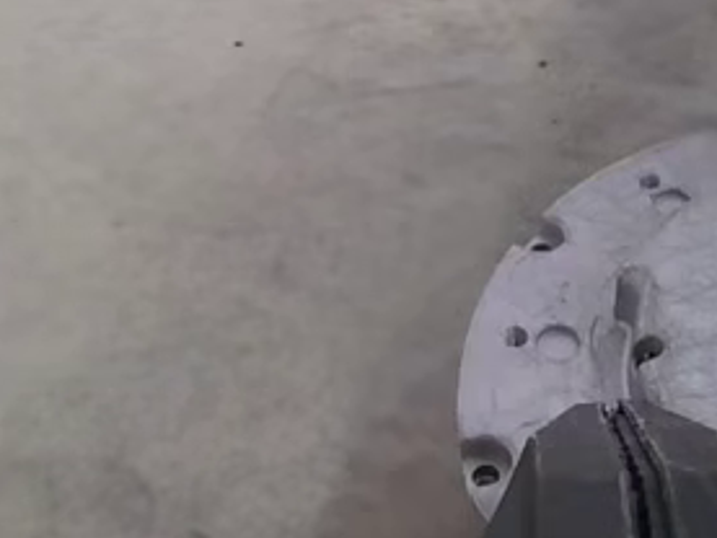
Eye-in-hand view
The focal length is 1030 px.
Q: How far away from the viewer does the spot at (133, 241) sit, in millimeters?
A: Somewhere near 174 mm.
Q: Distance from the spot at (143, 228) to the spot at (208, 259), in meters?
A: Around 0.014 m.
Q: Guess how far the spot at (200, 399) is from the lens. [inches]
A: It's about 5.8 in away.
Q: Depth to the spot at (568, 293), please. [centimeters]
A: It's roughly 12.0 cm from the lens.
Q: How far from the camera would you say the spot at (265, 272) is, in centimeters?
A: 16.6 cm.
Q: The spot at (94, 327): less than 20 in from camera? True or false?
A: True
